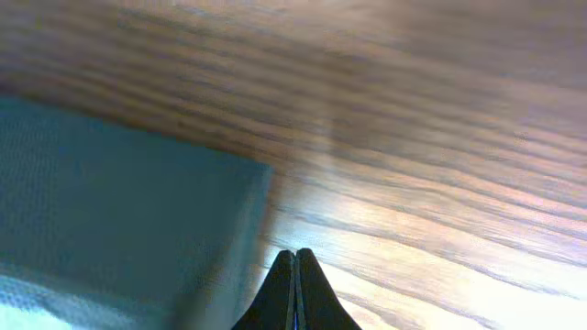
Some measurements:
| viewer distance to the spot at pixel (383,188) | 12.4 centimeters |
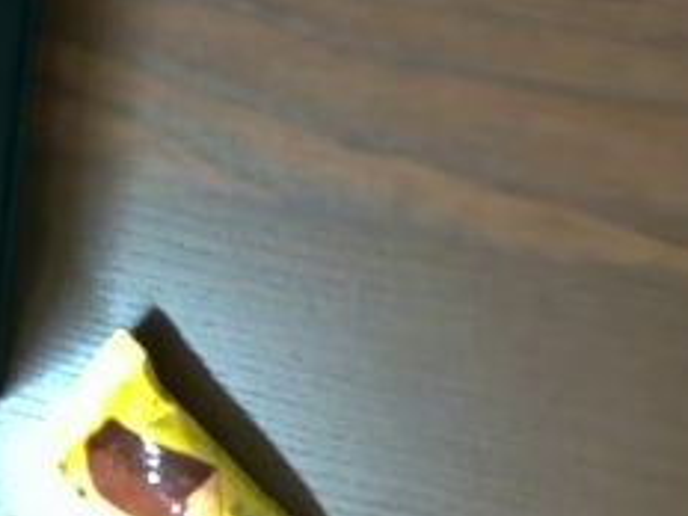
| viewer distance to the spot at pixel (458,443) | 29.4 centimeters |
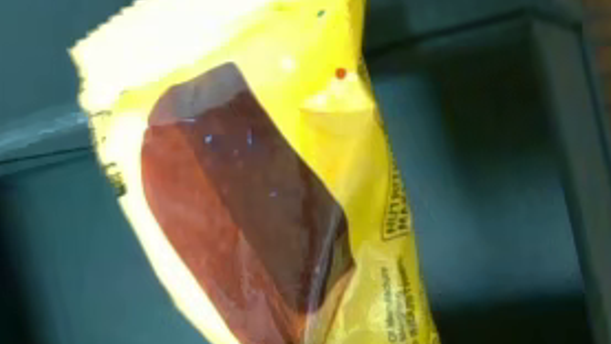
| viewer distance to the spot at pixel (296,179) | 9.0 centimeters |
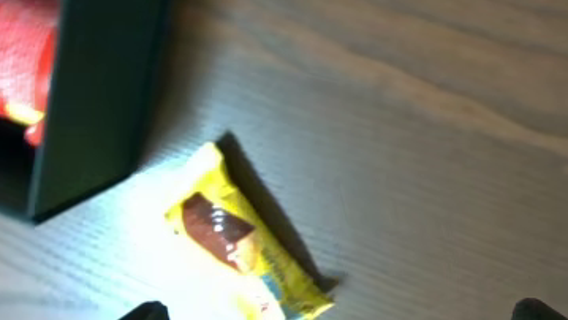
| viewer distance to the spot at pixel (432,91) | 25.3 centimeters |
